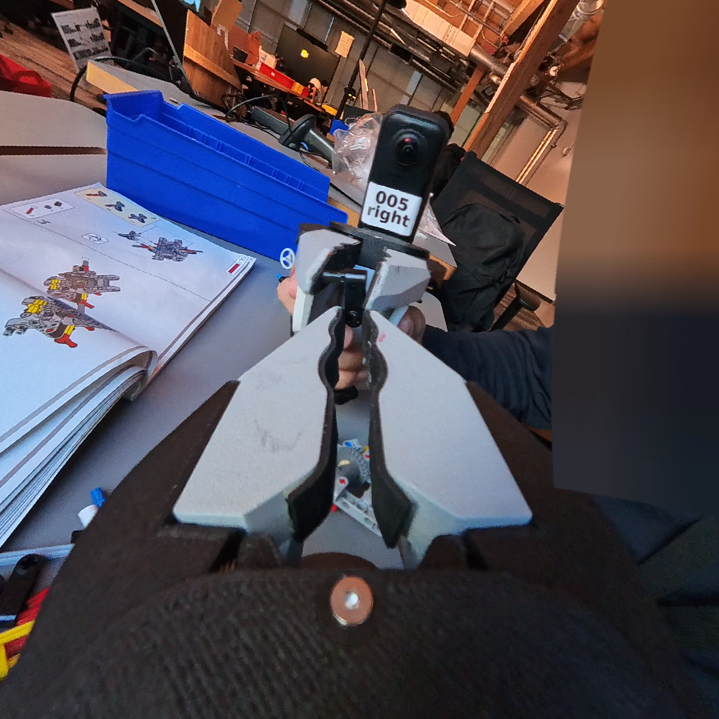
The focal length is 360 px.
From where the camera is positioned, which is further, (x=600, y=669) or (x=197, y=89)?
(x=197, y=89)

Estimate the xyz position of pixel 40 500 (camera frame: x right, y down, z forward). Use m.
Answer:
(-0.145, 0.063, 0.165)

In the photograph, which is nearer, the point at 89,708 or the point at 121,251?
the point at 89,708

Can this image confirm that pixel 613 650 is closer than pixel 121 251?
Yes

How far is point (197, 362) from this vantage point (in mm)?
280

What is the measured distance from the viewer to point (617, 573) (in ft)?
0.191

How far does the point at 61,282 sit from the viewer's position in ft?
0.866

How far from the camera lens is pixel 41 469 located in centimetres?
16.1

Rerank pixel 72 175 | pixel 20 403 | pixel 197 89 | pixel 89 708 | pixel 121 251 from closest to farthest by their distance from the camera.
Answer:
pixel 89 708 < pixel 20 403 < pixel 121 251 < pixel 72 175 < pixel 197 89

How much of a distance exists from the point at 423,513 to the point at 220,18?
12.627 ft

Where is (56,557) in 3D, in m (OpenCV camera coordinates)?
(-0.127, 0.082, 0.153)

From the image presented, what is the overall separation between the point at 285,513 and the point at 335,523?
0.587 feet

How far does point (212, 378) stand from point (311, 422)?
0.214 m

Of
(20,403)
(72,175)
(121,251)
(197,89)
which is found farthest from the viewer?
(197,89)

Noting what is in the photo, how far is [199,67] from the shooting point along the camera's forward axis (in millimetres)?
786

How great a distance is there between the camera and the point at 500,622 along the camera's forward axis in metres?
0.049

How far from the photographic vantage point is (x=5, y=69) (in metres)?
1.765

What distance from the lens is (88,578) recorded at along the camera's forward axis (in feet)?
0.185

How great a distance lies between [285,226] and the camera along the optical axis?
1.523ft

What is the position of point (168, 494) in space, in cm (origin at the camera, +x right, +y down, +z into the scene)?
(-3.6, 2.5, 6.8)

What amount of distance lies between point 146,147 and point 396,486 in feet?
1.553

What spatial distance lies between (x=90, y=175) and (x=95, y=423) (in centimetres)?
40.9
